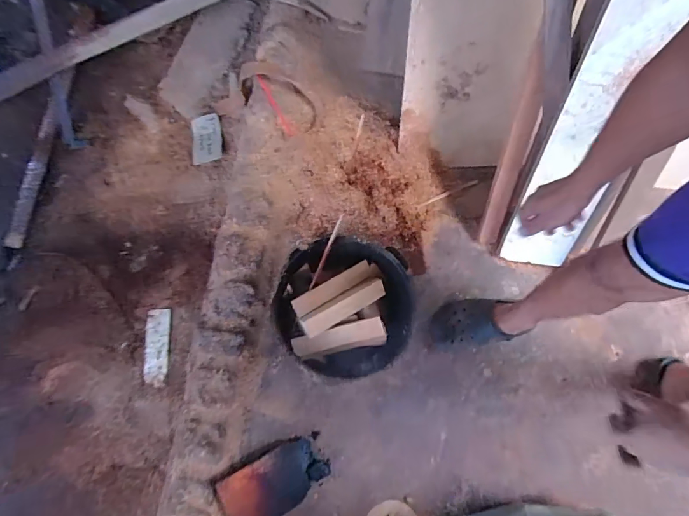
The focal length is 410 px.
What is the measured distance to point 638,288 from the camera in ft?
1.87

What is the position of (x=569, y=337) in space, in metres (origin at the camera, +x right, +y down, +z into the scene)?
(0.535, 0.189, 0.971)

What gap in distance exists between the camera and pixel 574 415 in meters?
0.95

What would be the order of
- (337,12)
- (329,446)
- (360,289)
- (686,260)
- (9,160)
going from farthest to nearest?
(9,160), (337,12), (329,446), (360,289), (686,260)

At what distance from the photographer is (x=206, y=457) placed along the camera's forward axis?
837 millimetres

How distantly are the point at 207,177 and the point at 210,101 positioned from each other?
26.4 centimetres

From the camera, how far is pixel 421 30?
88.3 centimetres

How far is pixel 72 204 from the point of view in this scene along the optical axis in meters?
1.28

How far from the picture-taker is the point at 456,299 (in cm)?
97.8

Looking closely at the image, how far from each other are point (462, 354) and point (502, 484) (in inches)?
11.21

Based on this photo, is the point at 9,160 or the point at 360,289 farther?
the point at 9,160

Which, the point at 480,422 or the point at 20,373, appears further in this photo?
the point at 20,373

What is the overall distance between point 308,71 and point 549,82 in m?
0.58

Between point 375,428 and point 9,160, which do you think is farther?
point 9,160

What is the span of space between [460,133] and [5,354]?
4.677 feet

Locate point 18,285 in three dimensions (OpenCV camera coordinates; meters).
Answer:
(-0.986, 0.082, 1.235)

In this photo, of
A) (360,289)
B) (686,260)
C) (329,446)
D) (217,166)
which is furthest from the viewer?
(217,166)

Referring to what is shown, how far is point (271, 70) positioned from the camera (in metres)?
1.05

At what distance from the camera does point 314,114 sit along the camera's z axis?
1.05m

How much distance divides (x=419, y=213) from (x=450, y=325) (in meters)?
0.28

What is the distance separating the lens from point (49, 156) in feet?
4.34

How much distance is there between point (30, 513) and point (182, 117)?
3.930ft

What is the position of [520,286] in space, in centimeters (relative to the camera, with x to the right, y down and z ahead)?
(43.5, 7.0, 100.5)
